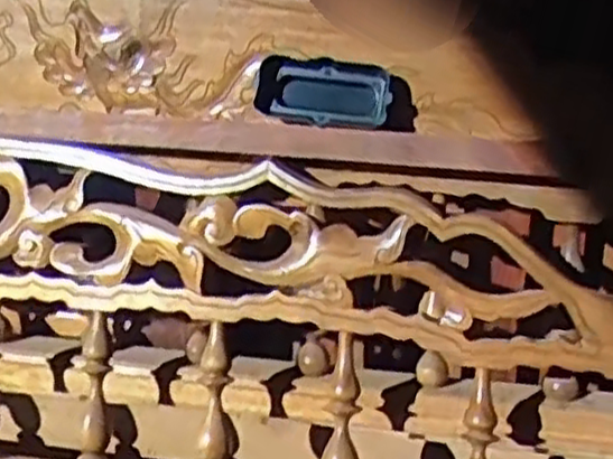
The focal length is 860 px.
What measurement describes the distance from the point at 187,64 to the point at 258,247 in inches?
6.91

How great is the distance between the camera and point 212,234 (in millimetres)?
729

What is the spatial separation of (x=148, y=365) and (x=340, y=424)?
0.215 metres

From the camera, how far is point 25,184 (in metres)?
0.752

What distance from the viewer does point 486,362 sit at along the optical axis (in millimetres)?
674

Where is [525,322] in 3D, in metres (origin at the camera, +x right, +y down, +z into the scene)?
(0.172, 0.074, 0.675)

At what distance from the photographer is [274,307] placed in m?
0.699

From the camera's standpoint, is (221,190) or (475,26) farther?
(221,190)

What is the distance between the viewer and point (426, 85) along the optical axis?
2.311 ft

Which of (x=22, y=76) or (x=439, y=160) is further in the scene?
(x=22, y=76)

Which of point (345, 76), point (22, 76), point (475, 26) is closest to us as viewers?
point (475, 26)

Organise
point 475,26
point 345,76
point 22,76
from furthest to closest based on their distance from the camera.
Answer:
point 22,76
point 345,76
point 475,26

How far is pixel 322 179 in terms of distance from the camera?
73.9 centimetres

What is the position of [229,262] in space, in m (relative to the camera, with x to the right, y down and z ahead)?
(-0.064, 0.027, 0.712)

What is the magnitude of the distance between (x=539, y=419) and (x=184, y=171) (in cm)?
37.3

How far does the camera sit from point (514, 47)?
1.963 feet

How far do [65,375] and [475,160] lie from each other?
0.444m

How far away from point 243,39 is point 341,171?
0.144 meters

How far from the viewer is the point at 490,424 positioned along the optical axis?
0.671 metres

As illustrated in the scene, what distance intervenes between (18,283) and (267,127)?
260 mm

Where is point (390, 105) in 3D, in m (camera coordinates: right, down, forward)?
(0.068, -0.101, 0.697)

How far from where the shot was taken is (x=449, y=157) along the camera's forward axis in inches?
26.46

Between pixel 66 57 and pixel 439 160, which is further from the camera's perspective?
pixel 66 57
